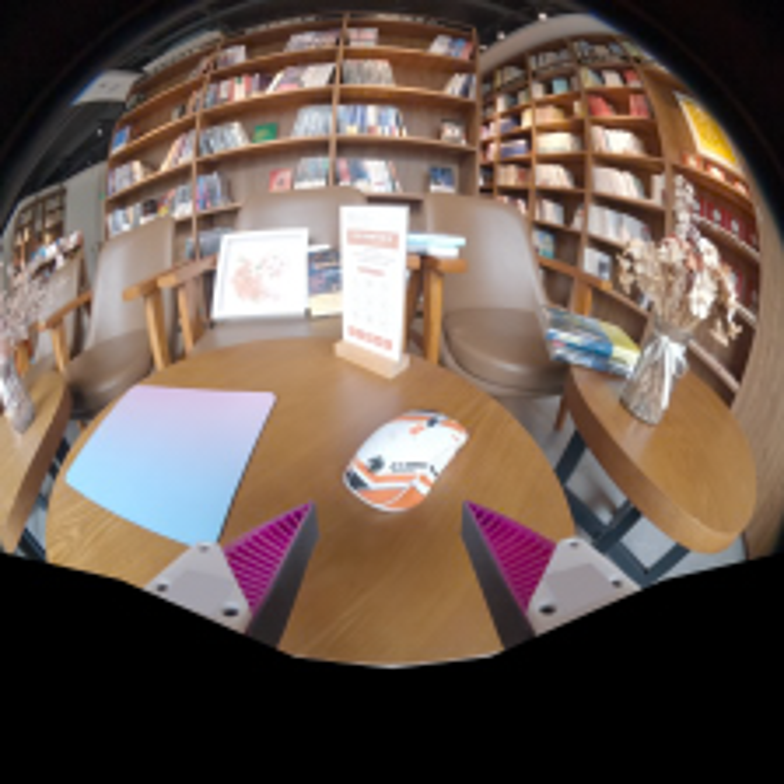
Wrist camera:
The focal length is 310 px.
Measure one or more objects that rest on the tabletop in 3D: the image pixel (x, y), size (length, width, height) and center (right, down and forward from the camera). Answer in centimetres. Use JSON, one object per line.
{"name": "white orange computer mouse", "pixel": [397, 467], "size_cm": [11.0, 5.7, 4.0], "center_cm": [1.5, 5.6, 25.5]}

